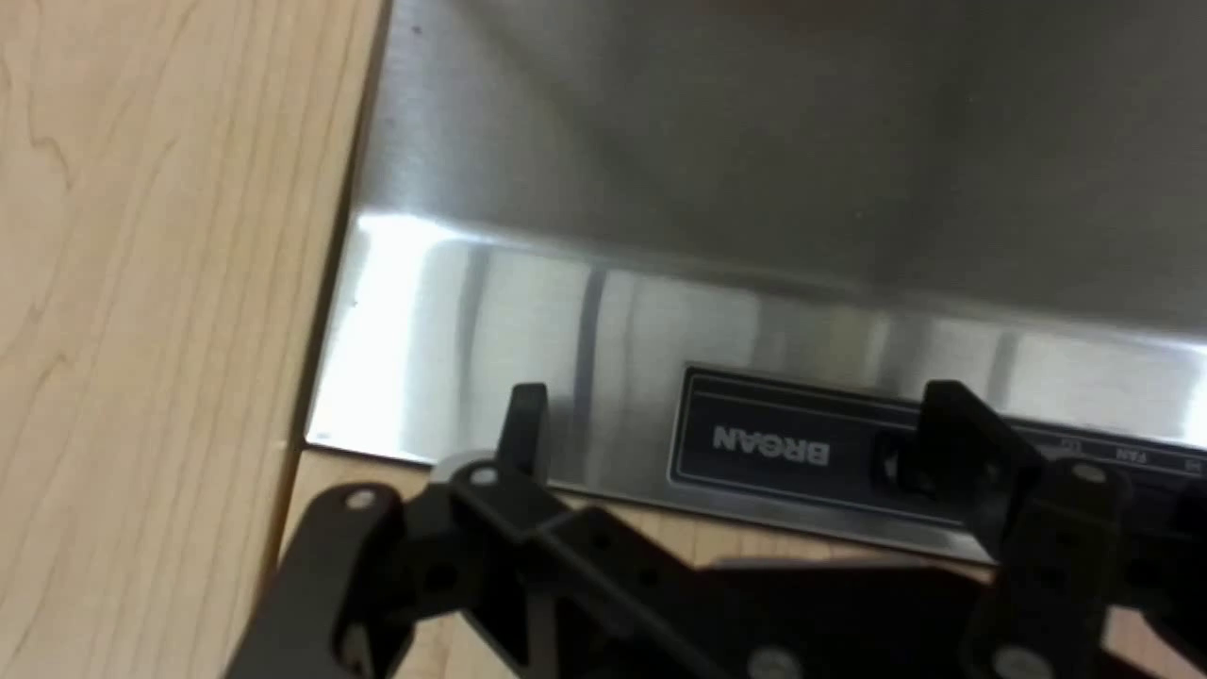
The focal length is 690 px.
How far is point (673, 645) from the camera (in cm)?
7.2
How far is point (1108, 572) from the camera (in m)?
0.087
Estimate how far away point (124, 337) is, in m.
0.189
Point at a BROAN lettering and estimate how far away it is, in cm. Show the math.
Position in the image: (802, 451)
Endpoints: (713, 436), (829, 455)
Size in the image = sqrt((829 - 713)^2 + (455 - 436)^2) = 118 px
Actual size ≈ 3.0 cm
Distance from the camera = focal length * actual size / size in the image = 690 * 3.0 / 118 = 17.5 cm
